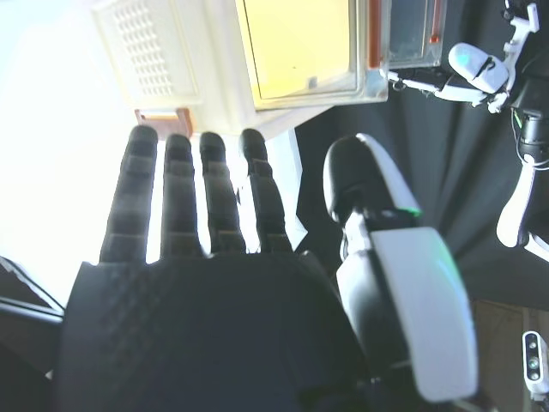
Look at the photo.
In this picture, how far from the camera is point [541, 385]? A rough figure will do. 29 cm
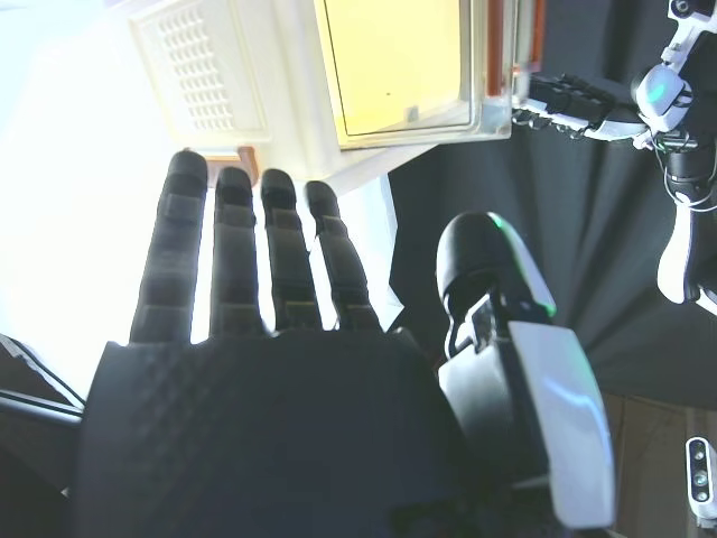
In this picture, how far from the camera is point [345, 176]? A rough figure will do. 22 cm
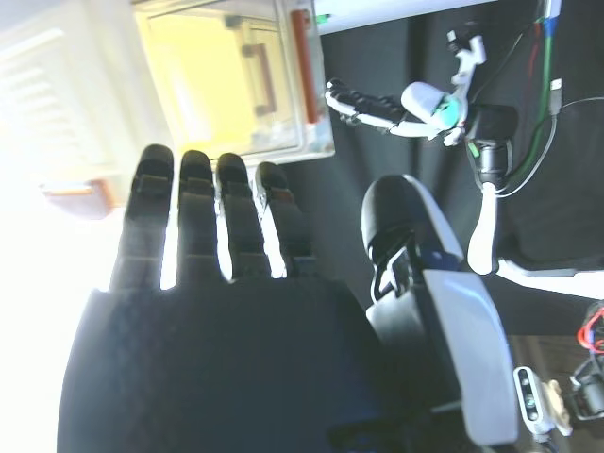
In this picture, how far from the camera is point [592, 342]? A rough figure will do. 30 cm
